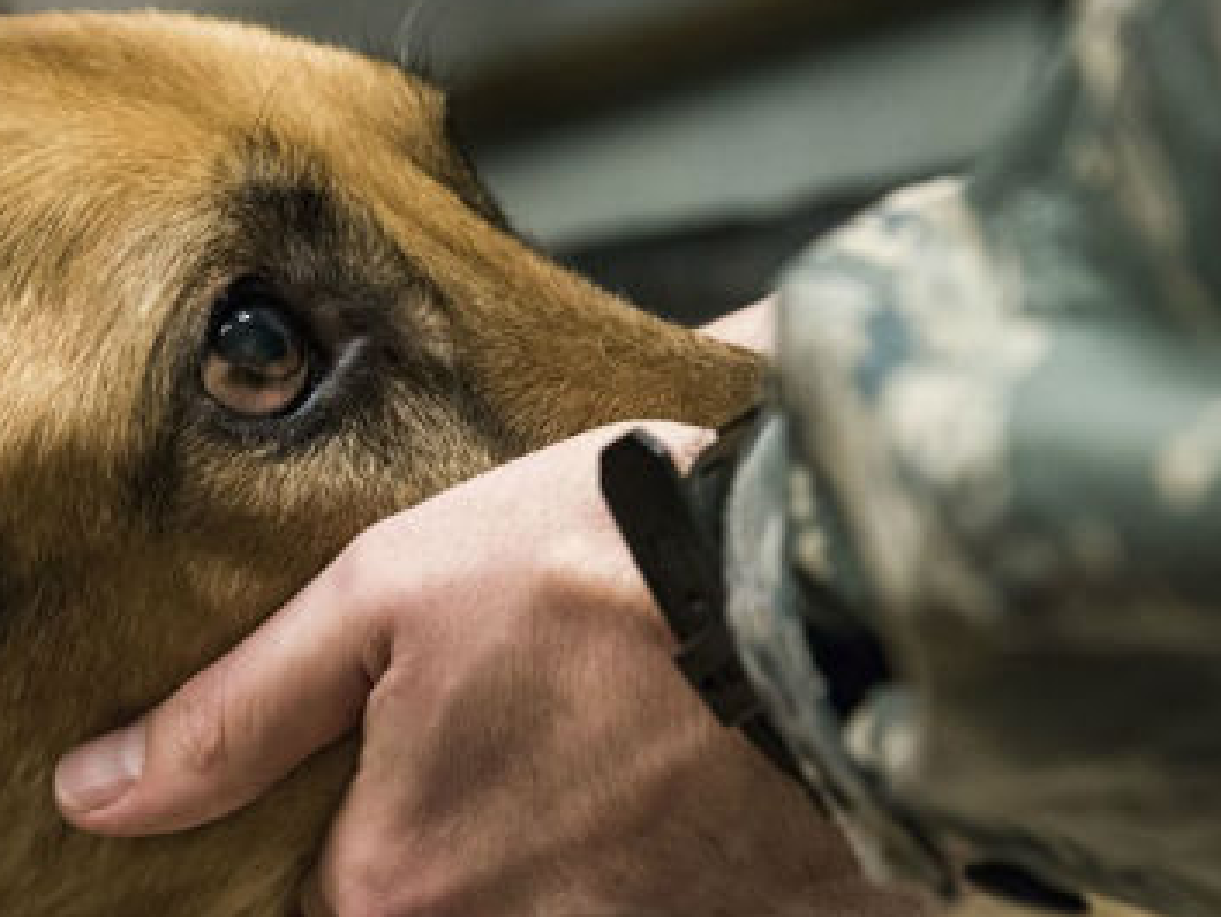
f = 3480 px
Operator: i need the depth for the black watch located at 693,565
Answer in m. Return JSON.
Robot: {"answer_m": 0.688}
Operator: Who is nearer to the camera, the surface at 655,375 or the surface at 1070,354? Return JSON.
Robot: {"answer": "surface at 1070,354"}
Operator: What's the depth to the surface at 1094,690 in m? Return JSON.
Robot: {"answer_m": 0.537}
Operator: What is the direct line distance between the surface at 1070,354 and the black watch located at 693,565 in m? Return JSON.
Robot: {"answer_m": 0.173}
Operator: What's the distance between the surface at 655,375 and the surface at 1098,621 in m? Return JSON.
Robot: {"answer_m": 0.295}
